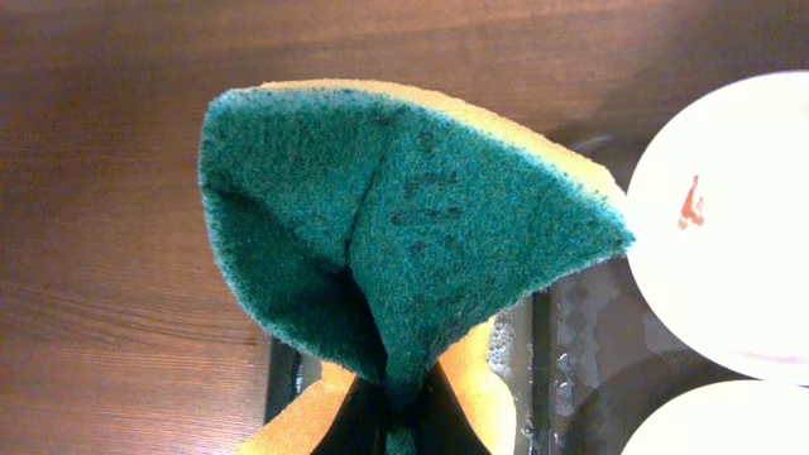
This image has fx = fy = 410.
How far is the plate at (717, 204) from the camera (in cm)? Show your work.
Real size ≈ 17.2 cm
Opposite edges: (717, 90), (717, 362)
Size in the image = 362 − 90 = 272 px
Depth = focal length × real size / size in the image = 410 × 17.2 / 272 = 25.9 cm
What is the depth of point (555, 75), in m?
0.32
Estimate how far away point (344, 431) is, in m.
0.06
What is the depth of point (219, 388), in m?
0.33
